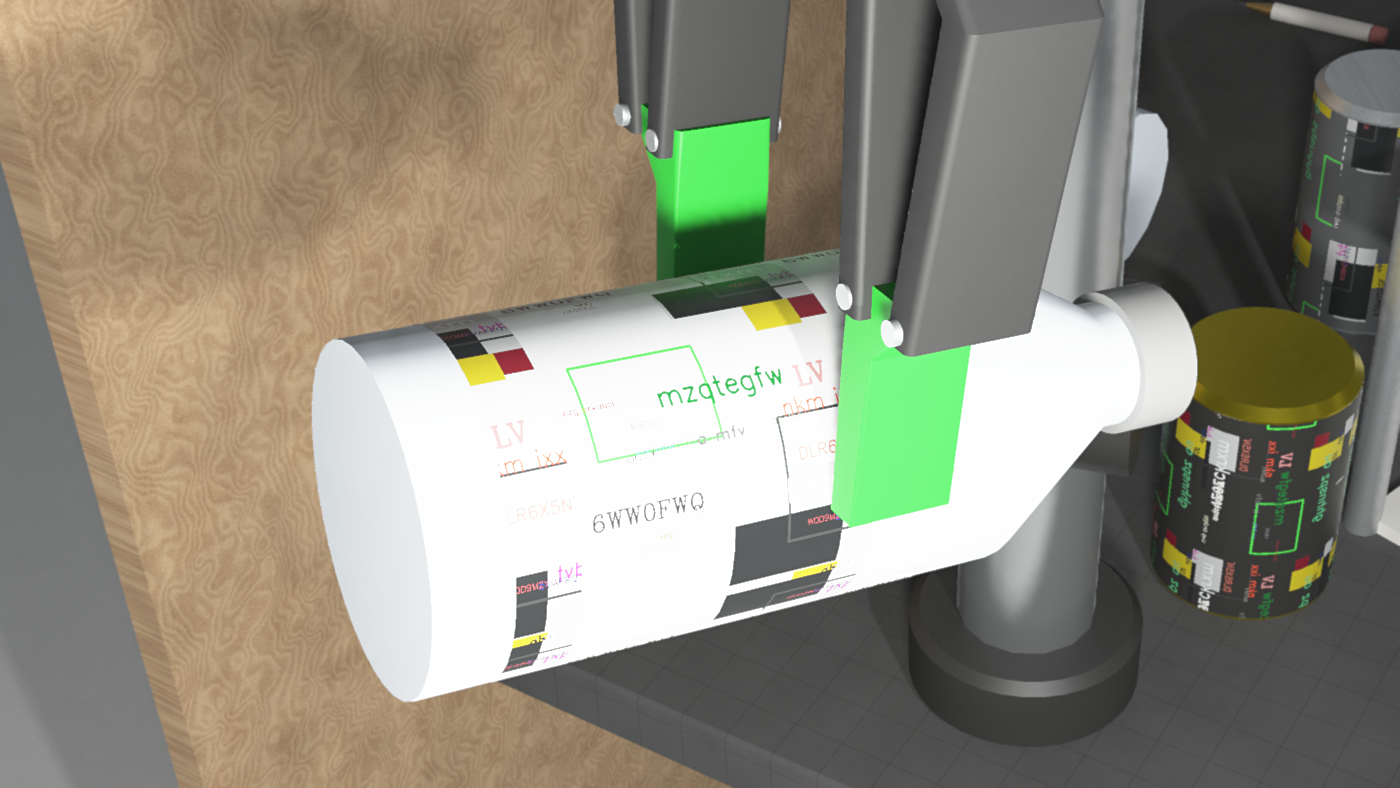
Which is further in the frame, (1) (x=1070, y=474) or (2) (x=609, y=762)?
(2) (x=609, y=762)

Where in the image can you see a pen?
(1321, 21)

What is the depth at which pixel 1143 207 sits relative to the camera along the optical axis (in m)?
0.943

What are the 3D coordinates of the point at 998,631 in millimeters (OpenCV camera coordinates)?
(114, 90, 830)

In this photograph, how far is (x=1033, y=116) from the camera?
335 mm

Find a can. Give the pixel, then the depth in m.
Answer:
(1257,465), 0.836 m

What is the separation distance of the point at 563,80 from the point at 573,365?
2.736ft

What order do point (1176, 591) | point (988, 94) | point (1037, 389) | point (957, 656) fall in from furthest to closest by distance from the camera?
point (1176, 591) → point (957, 656) → point (1037, 389) → point (988, 94)

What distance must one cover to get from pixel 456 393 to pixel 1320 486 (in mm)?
555

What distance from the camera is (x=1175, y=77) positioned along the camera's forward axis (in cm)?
124.0

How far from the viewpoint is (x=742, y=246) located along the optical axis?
0.442m

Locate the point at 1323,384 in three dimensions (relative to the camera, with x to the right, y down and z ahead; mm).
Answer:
(238, -4, 833)

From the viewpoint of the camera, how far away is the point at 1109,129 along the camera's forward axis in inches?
27.18

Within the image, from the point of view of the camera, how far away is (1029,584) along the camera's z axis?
810 millimetres

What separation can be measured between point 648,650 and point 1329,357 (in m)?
0.295

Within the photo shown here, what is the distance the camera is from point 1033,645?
829mm

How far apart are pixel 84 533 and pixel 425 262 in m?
1.054

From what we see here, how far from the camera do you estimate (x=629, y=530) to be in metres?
0.377

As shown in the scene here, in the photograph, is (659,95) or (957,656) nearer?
(659,95)
